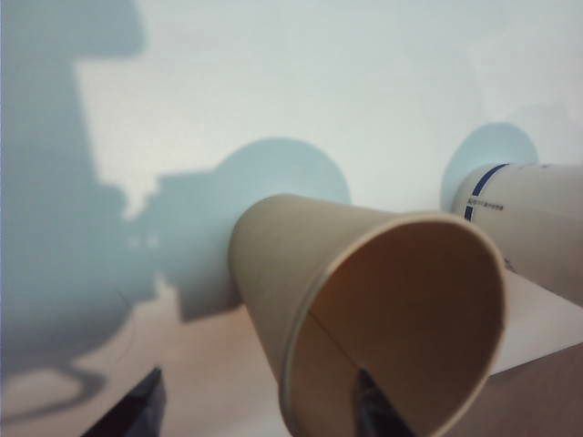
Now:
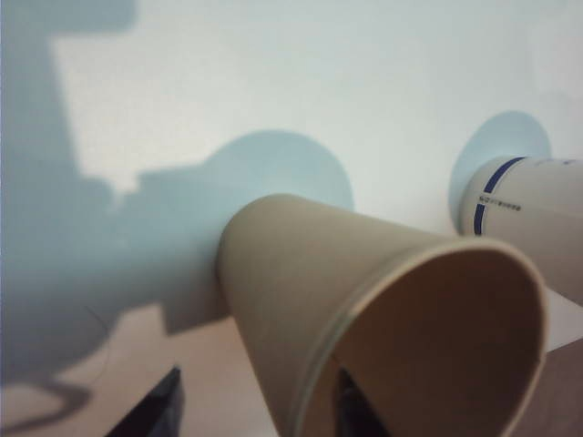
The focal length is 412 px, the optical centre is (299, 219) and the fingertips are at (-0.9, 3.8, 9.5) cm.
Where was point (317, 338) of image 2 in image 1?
[299, 295]
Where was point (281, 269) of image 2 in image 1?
[279, 248]
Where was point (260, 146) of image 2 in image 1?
[264, 152]
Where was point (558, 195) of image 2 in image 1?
[536, 194]
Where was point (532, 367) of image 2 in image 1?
[499, 332]
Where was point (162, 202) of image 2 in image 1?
[178, 202]
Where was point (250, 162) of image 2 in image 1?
[256, 167]
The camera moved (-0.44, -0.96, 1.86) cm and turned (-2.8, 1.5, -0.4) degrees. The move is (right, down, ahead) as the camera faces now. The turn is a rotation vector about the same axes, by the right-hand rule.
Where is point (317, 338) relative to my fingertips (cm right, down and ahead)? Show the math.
Match in image 1: (299, 295)
Lens distortion: small
With the camera's turn undone = (299, 295) rotated by (2.8, -1.5, 0.4) degrees = (288, 274)
Shift in y = 274 - 338 = -64 px
Pixels from centre = 274 - 219 = 55 px
Depth = (focal length * move down - pixels from centre * move ahead) / shift = (412 * (-0.96) - 55 * 1.86) / (-64) = (-395.52 - 102.3) / (-64) = -497.82 / (-64) = 7.8 cm
Right of the camera = (x - centre x) * depth / focal length = (317 - 299) * 7.8 / 412 = 0.3 cm
Down from the camera = (y - centre y) * depth / focal length = (338 - 219) * 7.8 / 412 = 2.3 cm
From the fingertips = (right, down, depth) - fingertips = (0.3, 2.3, 7.8) - (-0.9, 3.8, 9.5) = (1.2, -1.5, -1.7) cm
Between the fingers? no
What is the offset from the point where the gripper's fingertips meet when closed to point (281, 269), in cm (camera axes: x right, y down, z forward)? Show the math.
Match in image 1: (279, 248)
Lens distortion: small
With the camera's turn undone = (279, 248) rotated by (2.8, -1.5, 0.4) degrees = (268, 228)
Shift in y = 228 - 269 = -41 px
Pixels from centre = 228 - 219 = 9 px
Depth = (focal length * move down - pixels from centre * move ahead) / shift = (412 * (-0.96) - 9 * 1.86) / (-41) = (-395.52 - 16.74) / (-41) = -412.26 / (-41) = 10.1 cm
Right of the camera = (x - centre x) * depth / focal length = (281 - 299) * 10.1 / 412 = -0.4 cm
Down from the camera = (y - centre y) * depth / focal length = (269 - 219) * 10.1 / 412 = 1.2 cm
From the fingertips = (right, down, depth) - fingertips = (-0.4, 1.2, 10.1) - (-0.9, 3.8, 9.5) = (0.5, -2.6, 0.6) cm
Between the fingers? no
